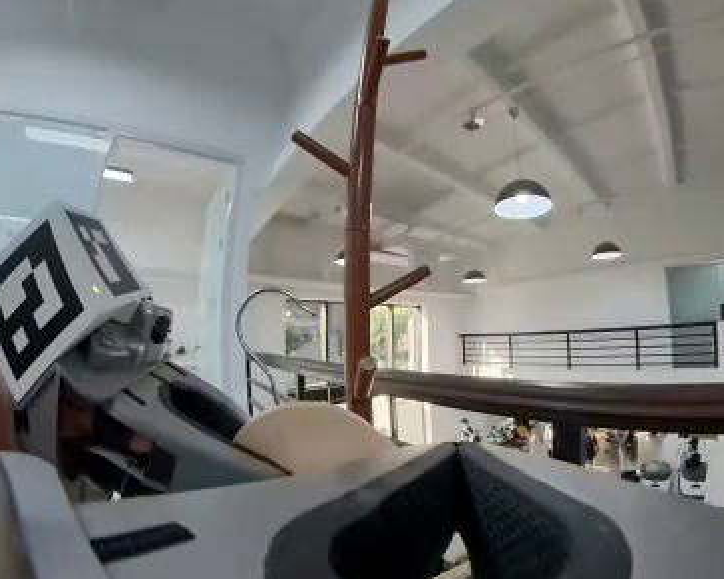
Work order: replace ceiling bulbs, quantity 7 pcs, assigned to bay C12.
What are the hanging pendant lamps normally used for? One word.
Lighting
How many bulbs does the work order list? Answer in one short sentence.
The work order lists 7 pcs.
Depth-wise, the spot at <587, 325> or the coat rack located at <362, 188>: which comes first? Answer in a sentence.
Of the spot at <587, 325> and the coat rack located at <362, 188>, the lower depth value goes to the coat rack located at <362, 188>.
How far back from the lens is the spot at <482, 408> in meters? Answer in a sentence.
The spot at <482, 408> sits 0.62m from the camera.
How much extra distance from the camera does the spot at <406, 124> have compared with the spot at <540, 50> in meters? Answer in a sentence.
Relative to the camera, the spot at <406, 124> is deeper than the spot at <540, 50> by 1.23m.
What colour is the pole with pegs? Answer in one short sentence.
The pole with pegs is brown.
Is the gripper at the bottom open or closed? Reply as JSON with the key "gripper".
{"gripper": "closed"}
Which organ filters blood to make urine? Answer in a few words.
The kidneys
